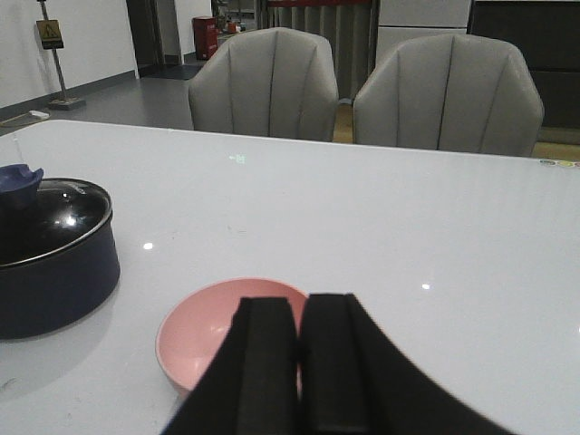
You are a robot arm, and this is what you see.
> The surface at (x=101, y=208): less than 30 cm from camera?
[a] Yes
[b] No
b
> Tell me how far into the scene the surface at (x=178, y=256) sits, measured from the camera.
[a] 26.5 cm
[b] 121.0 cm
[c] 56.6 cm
c
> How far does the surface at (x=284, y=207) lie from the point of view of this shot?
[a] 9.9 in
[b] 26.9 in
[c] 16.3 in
b
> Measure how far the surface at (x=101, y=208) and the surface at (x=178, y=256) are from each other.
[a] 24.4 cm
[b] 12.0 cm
b
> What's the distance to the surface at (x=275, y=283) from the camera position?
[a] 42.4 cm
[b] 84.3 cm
a
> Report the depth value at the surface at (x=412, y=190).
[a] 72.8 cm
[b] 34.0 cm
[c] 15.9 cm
a
